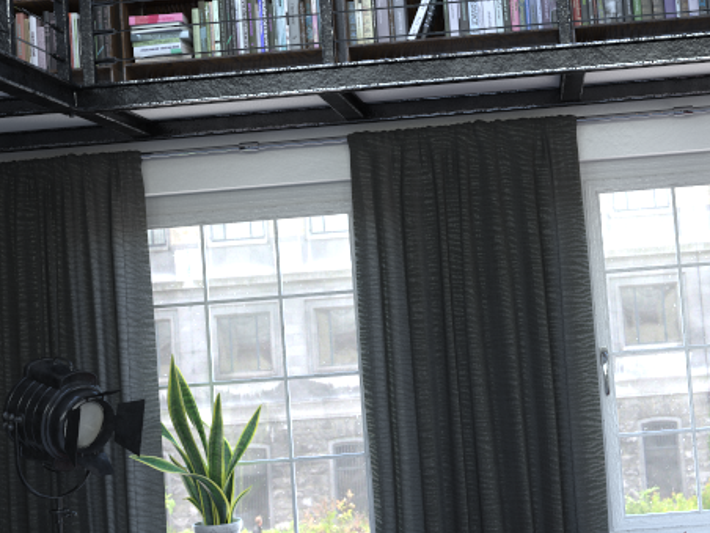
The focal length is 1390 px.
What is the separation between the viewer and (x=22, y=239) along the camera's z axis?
19.3 feet

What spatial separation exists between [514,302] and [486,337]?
7.2 inches

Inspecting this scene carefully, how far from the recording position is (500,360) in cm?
560

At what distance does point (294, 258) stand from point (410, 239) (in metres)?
0.59

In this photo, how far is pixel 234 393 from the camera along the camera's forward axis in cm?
600

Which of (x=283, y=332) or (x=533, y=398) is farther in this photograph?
(x=283, y=332)

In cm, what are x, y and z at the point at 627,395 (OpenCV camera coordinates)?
(114, 54, 577)

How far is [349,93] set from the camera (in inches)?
212

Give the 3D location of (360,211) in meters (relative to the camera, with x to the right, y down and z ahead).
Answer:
(0.02, -0.23, 5.71)

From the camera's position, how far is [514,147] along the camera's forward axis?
561cm

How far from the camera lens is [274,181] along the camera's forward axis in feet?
19.2

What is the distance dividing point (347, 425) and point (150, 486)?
84cm

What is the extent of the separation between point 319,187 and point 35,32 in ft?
4.30

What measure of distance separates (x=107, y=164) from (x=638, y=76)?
7.23ft

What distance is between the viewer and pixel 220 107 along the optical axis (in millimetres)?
5619

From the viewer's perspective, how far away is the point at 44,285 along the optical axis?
5842 millimetres

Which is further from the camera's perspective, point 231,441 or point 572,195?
point 231,441

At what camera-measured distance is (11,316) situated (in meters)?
5.88

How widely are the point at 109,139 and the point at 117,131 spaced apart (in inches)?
10.6

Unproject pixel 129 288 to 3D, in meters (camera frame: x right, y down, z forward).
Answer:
(-0.91, 0.09, 5.80)

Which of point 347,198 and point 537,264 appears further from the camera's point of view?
point 347,198
